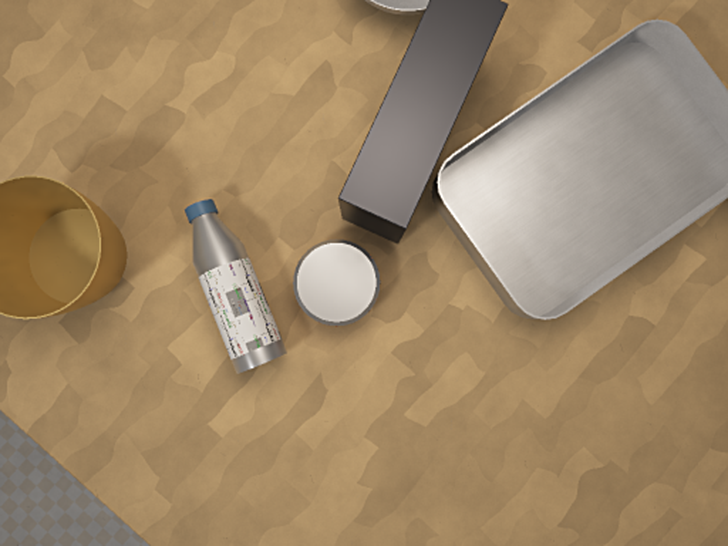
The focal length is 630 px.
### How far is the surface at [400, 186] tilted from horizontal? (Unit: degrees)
0

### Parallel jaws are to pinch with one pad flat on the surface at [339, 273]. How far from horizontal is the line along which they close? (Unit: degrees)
90

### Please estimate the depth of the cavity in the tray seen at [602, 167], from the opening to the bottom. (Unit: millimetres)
47

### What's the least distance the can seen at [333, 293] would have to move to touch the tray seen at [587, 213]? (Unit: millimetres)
85

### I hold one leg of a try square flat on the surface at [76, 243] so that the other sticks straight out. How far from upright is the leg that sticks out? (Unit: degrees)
0

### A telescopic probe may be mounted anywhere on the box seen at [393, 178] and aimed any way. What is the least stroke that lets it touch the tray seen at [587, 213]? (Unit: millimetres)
6

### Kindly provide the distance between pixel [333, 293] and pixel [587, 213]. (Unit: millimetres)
276

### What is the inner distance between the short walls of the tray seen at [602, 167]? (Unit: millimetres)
285

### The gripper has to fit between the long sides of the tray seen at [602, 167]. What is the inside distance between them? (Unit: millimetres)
182

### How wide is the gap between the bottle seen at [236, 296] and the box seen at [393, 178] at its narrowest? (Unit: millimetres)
101

